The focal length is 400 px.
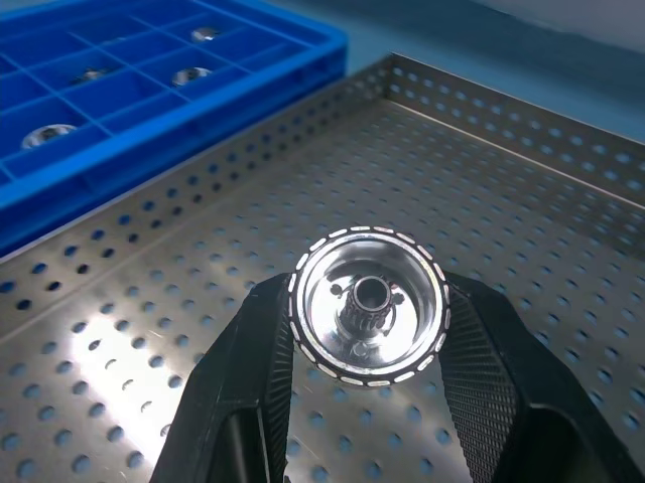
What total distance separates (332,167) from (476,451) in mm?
271

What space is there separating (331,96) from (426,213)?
0.131 meters

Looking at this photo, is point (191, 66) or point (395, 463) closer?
point (395, 463)

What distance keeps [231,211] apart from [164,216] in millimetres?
46

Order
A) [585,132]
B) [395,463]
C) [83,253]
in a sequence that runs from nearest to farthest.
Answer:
[395,463], [83,253], [585,132]

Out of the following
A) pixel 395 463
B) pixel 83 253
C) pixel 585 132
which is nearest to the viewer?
pixel 395 463

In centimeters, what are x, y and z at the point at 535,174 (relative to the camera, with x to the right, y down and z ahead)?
(17.9, -5.5, 32.1)

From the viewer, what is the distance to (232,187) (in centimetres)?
29.7

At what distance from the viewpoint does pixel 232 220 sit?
0.280 metres

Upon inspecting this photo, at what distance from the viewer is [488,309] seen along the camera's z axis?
0.076 meters

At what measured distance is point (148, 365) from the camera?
20.8cm

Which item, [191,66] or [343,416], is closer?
[343,416]

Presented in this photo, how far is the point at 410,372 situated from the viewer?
0.274 feet

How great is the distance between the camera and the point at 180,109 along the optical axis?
0.268 metres

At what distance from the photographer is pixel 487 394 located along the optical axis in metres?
0.067

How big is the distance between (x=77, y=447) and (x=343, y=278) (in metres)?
0.168

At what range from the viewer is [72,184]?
8.96 inches

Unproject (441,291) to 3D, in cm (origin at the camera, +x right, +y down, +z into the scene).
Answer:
(2.7, 1.1, 8.6)

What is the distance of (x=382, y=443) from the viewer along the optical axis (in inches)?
7.35

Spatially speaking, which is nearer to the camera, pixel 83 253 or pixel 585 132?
pixel 83 253

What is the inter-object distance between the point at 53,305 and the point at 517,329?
0.808ft

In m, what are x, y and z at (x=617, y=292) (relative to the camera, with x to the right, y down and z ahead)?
(0.193, 0.033, 0.251)

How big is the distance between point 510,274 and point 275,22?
29.8cm
